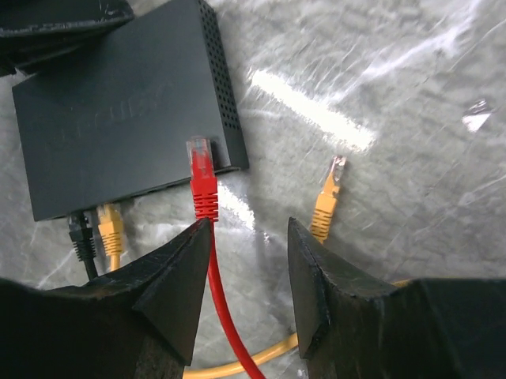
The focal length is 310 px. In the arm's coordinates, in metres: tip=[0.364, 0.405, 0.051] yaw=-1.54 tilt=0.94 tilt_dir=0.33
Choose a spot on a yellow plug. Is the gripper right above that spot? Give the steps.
Yellow plug: at (111, 223)
Going straight down, the gripper lands at: (271, 220)
Error right in the image ≈ -0.103 m
Error up in the image ≈ -0.004 m
Image right, in the arm's axes = (cos(yaw), sin(yaw)) = (cos(-1.54), sin(-1.54)) = (0.031, -1.000)
Image up, in the arm's axes = (-sin(yaw), cos(yaw)) = (1.000, 0.031)
Move = error right · image right + error up · image up = -0.103 · (0.031, -1.000) + (-0.004) · (1.000, 0.031) = (-0.007, 0.103) m
Goal = tip + move = (0.364, 0.405) + (-0.007, 0.103) = (0.357, 0.508) m
Distance to move = √((-0.007)² + 0.103²) = 0.103 m
Lined up (within 0.02 m)? 0.103 ≥ 0.02, so no
